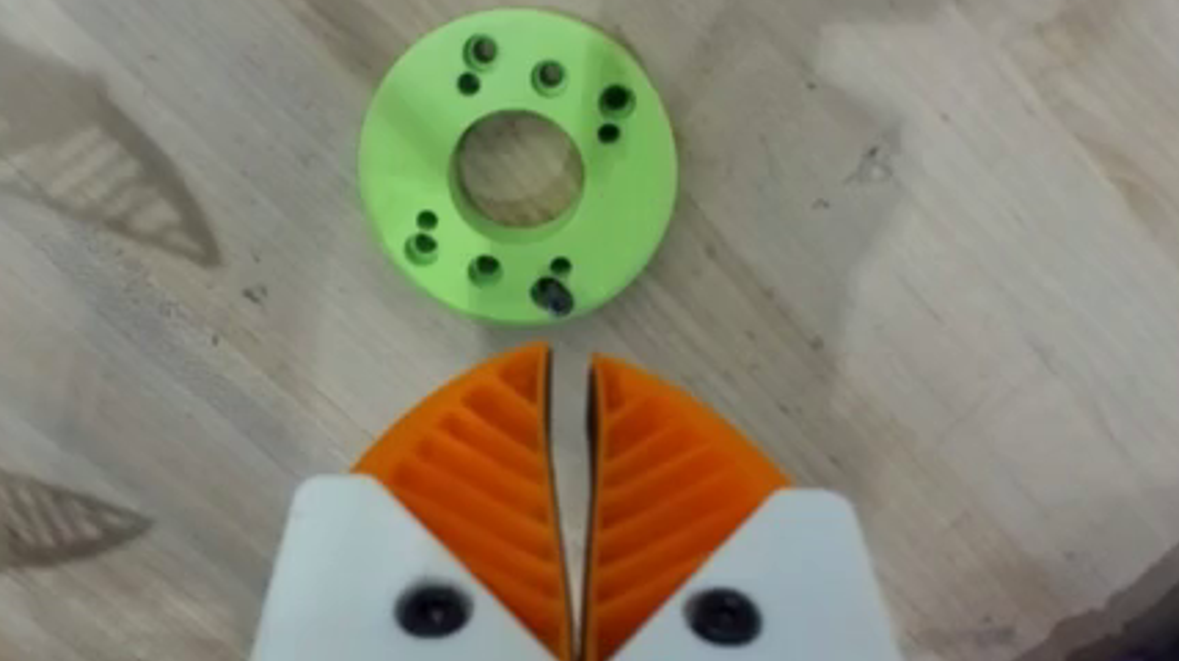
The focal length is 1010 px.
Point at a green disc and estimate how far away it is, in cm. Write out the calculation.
Pixel: (510, 59)
Edge pixels: (376, 94), (659, 236)
Apparent size = √((659 - 376)² + (236 - 94)²) = 317 px
Physical size ≈ 8.7 cm
Distance = focal length · physical size / apparent size = 1010 · 8.7 / 317 = 27.7 cm
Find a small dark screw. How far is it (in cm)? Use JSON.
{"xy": [431, 607], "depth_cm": 14.1}
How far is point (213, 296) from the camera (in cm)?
31.5
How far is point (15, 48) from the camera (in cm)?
28.7
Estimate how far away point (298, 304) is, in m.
0.315
